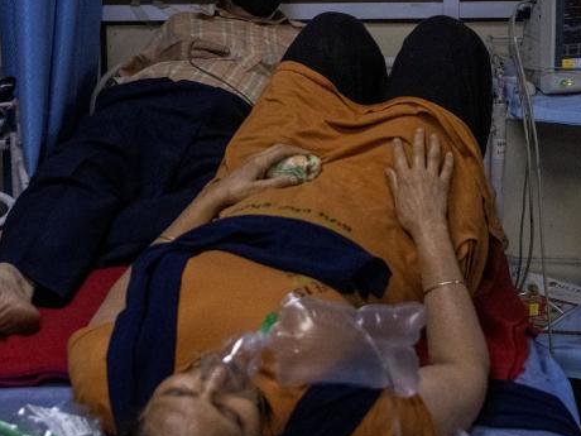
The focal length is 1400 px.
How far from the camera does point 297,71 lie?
280 centimetres

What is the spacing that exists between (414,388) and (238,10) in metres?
1.66

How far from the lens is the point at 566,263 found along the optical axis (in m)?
3.68

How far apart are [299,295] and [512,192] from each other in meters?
1.70

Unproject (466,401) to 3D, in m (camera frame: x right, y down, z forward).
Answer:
(0.26, 0.27, 2.09)

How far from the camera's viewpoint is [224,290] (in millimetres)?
2123

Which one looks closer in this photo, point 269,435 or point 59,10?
point 269,435

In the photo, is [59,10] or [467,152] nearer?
[467,152]

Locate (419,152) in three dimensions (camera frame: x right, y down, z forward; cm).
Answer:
(23, -12, 252)

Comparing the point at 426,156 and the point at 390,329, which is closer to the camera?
the point at 390,329

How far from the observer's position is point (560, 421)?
220 centimetres

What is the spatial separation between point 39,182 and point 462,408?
1.12 meters

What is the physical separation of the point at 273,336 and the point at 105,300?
516 mm

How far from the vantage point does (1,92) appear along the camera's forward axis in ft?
10.0

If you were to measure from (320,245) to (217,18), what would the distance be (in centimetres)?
127

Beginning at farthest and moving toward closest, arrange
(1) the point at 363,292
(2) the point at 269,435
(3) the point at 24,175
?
(3) the point at 24,175 → (1) the point at 363,292 → (2) the point at 269,435

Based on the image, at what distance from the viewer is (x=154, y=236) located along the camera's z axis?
9.04ft

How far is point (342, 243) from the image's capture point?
2.30 meters

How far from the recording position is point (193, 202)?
2.60 metres

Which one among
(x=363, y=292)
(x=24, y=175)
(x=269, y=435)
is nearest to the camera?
(x=269, y=435)

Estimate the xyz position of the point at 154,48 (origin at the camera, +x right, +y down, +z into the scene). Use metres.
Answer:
(-0.33, -0.41, 3.36)

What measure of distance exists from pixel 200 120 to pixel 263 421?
50.6 inches

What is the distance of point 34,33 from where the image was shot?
9.93 feet
